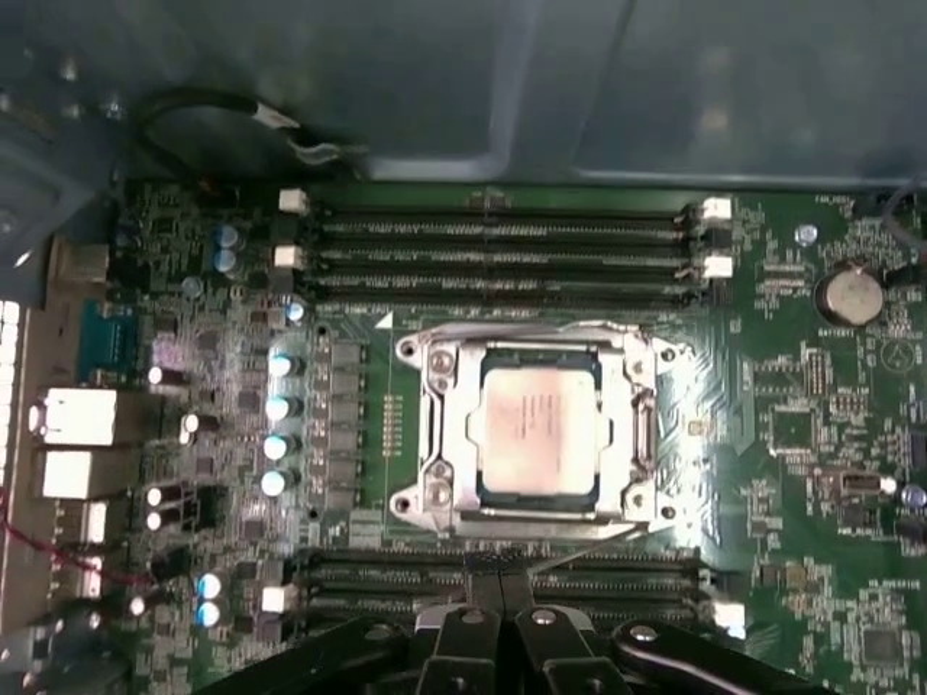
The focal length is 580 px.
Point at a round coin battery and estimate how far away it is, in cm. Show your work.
Location: (850, 294)
Endpoints: (814, 293), (884, 293)
Size in pixels = 884 - 814 = 70 px
Actual size: about 2.3 cm
Distance from the camera = focal length * actual size / size in pixels = 580 * 2.3 / 70 = 19.1 cm
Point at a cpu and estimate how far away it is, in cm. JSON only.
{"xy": [536, 426], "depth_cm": 19.9}
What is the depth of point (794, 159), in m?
0.193
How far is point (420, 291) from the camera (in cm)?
20.9
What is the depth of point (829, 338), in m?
0.209
